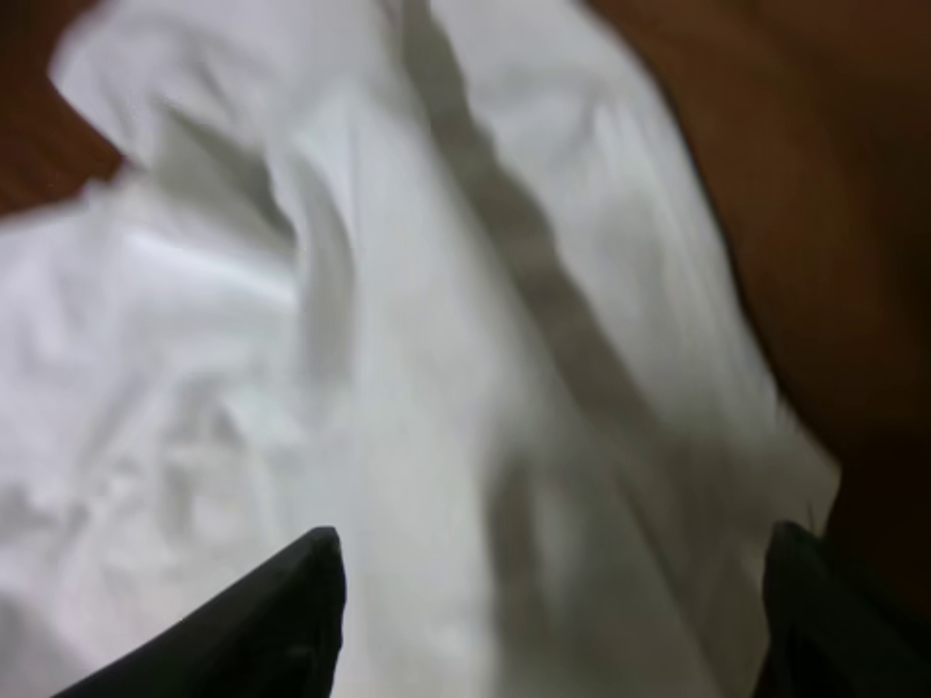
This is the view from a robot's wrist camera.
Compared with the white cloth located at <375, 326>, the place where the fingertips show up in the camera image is lower.
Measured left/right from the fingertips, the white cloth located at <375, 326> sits 5.4 cm to the left.
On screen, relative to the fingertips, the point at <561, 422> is higher.
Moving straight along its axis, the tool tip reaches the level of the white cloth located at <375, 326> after 10.5 cm.
